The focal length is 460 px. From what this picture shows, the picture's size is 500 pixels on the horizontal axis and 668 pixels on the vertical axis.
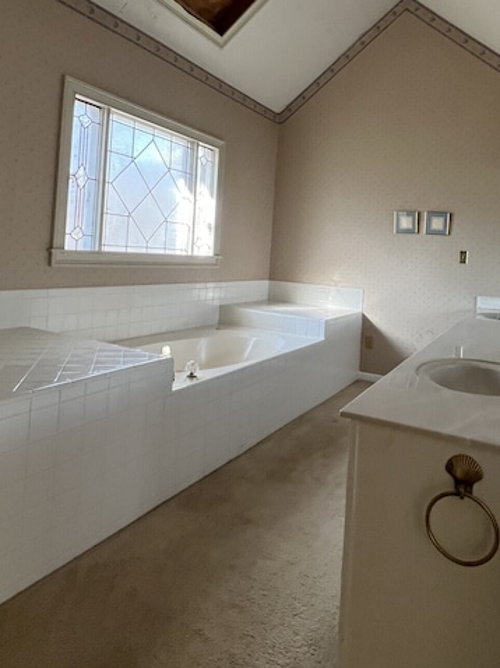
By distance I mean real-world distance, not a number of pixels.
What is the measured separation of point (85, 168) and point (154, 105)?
0.71 meters

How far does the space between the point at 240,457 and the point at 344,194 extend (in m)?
2.52

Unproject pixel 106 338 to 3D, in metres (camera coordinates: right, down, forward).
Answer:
(-0.90, -0.02, 3.10)

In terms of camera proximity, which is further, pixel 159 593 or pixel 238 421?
pixel 238 421

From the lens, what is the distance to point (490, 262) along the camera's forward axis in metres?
3.54

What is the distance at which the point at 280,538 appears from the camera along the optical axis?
207 cm

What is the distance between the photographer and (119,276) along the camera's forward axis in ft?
10.3

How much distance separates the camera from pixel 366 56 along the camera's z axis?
3.71m

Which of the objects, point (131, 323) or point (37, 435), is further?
point (131, 323)

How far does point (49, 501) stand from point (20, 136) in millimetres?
1814

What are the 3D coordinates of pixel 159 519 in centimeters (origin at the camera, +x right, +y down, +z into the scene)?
(-37, 74, 220)

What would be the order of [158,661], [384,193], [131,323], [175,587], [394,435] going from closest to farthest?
1. [394,435]
2. [158,661]
3. [175,587]
4. [131,323]
5. [384,193]

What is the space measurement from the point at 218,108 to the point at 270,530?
10.1ft

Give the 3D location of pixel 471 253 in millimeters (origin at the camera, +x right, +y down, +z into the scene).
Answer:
(1843, -688, 3606)

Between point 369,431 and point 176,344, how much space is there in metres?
2.42

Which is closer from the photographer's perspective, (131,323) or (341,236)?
(131,323)

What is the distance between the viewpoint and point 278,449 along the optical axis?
9.44 ft

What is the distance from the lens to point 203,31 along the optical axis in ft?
9.68

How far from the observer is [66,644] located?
159 centimetres

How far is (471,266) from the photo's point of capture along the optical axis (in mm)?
3628

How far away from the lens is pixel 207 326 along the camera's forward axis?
3.93 metres

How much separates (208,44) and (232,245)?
1.67m

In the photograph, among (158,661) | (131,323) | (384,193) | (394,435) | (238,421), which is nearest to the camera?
(394,435)
